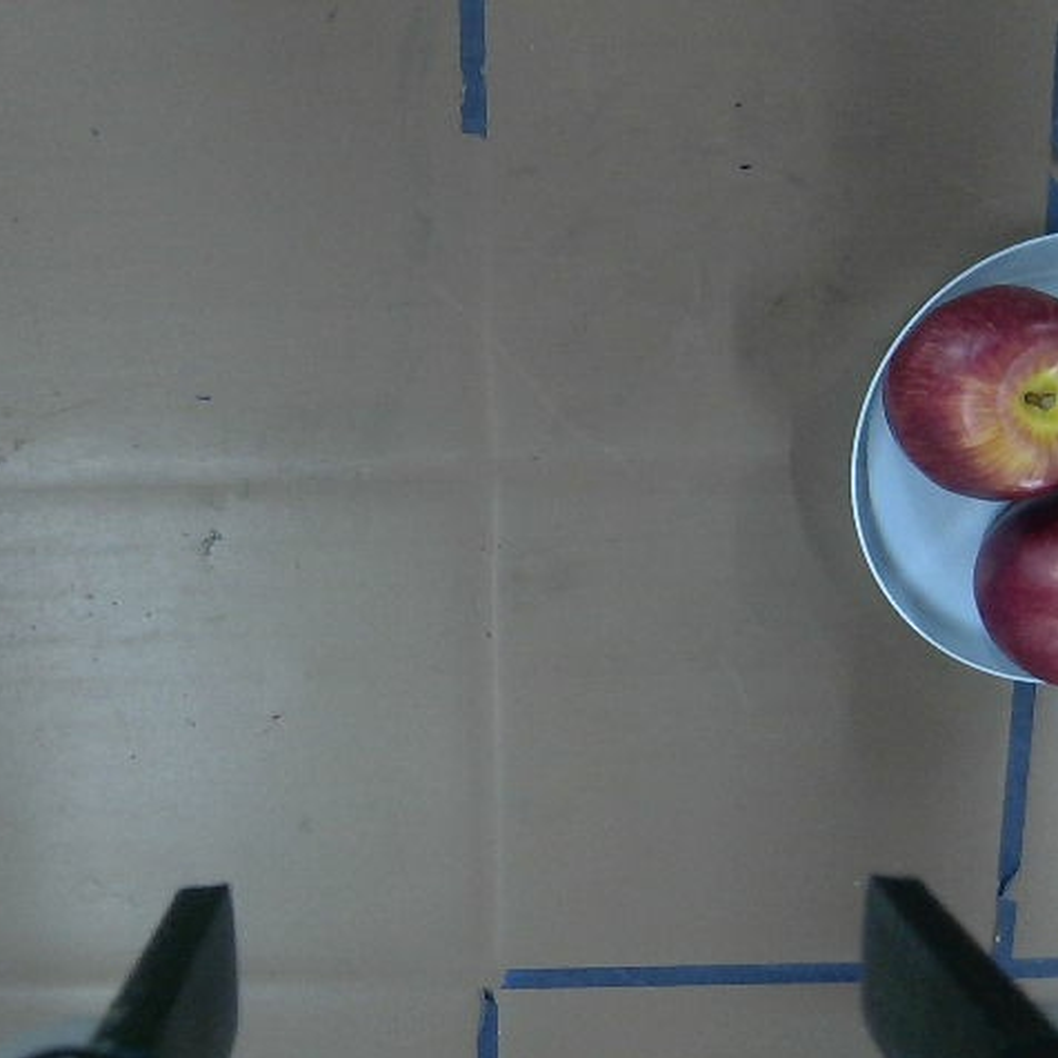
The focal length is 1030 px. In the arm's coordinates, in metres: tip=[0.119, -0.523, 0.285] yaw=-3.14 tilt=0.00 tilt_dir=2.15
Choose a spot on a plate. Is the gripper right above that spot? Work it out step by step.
Plate: at (919, 532)
Spot straight below the gripper: (499, 600)
Offset right in the picture ≈ 0.177 m
Offset up in the picture ≈ 0.026 m
Picture right, in the arm's axes = (cos(yaw), sin(yaw)) = (cos(-3.14), sin(-3.14)) = (-1.000, -0.002)
Picture up, in the arm's axes = (-sin(yaw), cos(yaw)) = (0.002, -1.000)
Move = offset right × picture right + offset up × picture up = 0.177 × (-1.000, -0.002) + 0.026 × (0.002, -1.000) = (-0.177, -0.026) m
Goal = tip + move = (0.119, -0.523) + (-0.177, -0.026) = (-0.058, -0.549) m
Length of the move = √((-0.177)² + (-0.026)²) = 0.179 m
Lined up (within 0.02 m)? 0.179 ≥ 0.02, so no
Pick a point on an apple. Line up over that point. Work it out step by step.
Apple: at (1003, 390)
Spot straight below the gripper: (499, 600)
Offset right in the picture ≈ 0.176 m
Offset up in the picture ≈ 0.084 m
Picture right, in the arm's axes = (cos(yaw), sin(yaw)) = (cos(-3.14), sin(-3.14)) = (-1.000, -0.002)
Picture up, in the arm's axes = (-sin(yaw), cos(yaw)) = (0.002, -1.000)
Move = offset right × picture right + offset up × picture up = 0.176 × (-1.000, -0.002) + 0.084 × (0.002, -1.000) = (-0.176, -0.084) m
Goal = tip + move = (0.119, -0.523) + (-0.176, -0.084) = (-0.057, -0.607) m
Length of the move = √((-0.176)² + (-0.084)²) = 0.195 m
Lined up already (within 0.02 m)? 0.195 ≥ 0.02, so no
